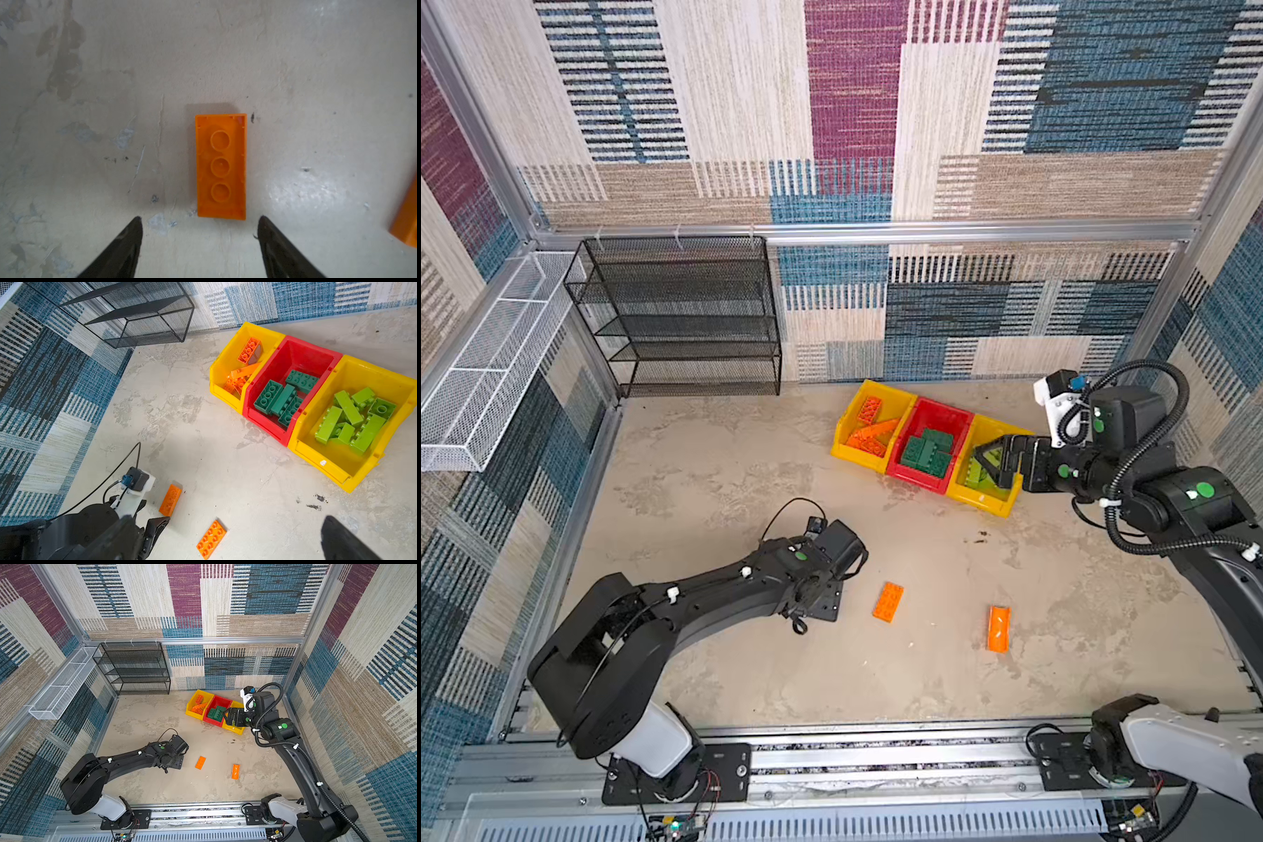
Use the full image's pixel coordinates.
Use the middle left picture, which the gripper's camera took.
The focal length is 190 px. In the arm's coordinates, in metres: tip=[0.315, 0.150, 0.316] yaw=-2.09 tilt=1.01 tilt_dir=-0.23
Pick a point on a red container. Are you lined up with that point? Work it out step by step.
Red container: at (309, 345)
Spot straight below the gripper: (295, 527)
Offset right in the picture ≈ 0.083 m
Offset up in the picture ≈ 0.292 m
Picture right, in the arm's axes = (cos(yaw), sin(yaw)) = (cos(-2.09), sin(-2.09)) = (-0.496, -0.868)
Picture up, in the arm's axes = (-sin(yaw), cos(yaw)) = (0.868, -0.496)
Move = offset right * picture right + offset up * picture up = 0.083 * (-0.496, -0.868) + 0.292 * (0.868, -0.496) = (0.212, -0.217) m
New position = tip + move = (0.315, 0.150) + (0.212, -0.217) = (0.527, -0.067) m
Length of the move = sqrt(0.212^2 + (-0.217)^2) = 0.303 m
Lined up (within 0.02 m)? 0.303 >= 0.02, so no
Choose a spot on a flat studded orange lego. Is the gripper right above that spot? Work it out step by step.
Flat studded orange lego: at (211, 539)
Spot straight below the gripper: (295, 527)
Offset right in the picture ≈ -0.163 m
Offset up in the picture ≈ -0.019 m
Picture right, in the arm's axes = (cos(yaw), sin(yaw)) = (cos(-2.09), sin(-2.09)) = (-0.496, -0.868)
Picture up, in the arm's axes = (-sin(yaw), cos(yaw)) = (0.868, -0.496)
Move = offset right * picture right + offset up * picture up = -0.163 * (-0.496, -0.868) + (-0.019) * (0.868, -0.496) = (0.064, 0.151) m
New position = tip + move = (0.315, 0.150) + (0.064, 0.151) = (0.379, 0.301) m
Length of the move = sqrt(0.064^2 + 0.151^2) = 0.164 m
Lined up (within 0.02 m)? 0.164 >= 0.02, so no
